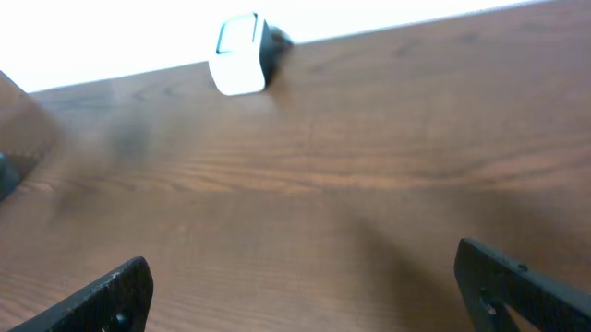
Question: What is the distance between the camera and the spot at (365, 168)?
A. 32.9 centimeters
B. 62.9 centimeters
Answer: A

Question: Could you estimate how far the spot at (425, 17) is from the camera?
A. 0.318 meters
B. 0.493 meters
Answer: B

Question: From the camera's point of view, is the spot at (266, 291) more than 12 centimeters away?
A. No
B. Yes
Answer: B

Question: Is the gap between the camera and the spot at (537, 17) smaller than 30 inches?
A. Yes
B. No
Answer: A

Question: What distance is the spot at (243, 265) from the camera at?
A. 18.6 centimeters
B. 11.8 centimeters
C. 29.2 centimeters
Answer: C

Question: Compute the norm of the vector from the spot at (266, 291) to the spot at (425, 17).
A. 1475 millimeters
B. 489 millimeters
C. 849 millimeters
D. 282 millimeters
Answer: B

